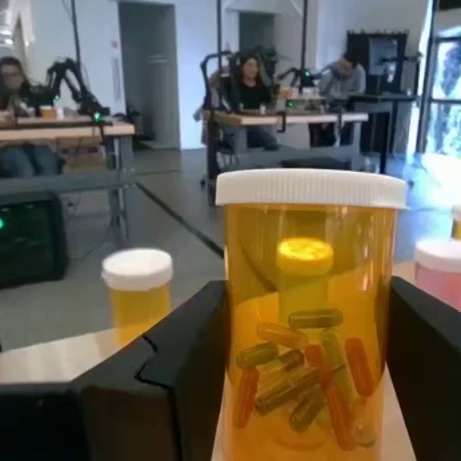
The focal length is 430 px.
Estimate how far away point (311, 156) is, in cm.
336.8
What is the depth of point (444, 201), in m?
3.78
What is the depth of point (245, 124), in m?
3.21
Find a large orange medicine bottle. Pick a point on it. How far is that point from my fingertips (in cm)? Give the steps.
Where the fingertips would meet: pixel (300, 300), depth ≈ 11.0 cm
Large orange medicine bottle: pixel (305, 301), depth ≈ 8.8 cm
Forward = object depth − fingertip depth = 8.8 − 11.0 = -2.2 cm
Right of the fingertips ≈ -0.1 cm
Down from the fingertips ≈ -0.3 cm
Straight-line distance = √(forward² + right² + down²) = √((-2.2)² + (-0.1)² + (-0.3)²) = 2.2 cm
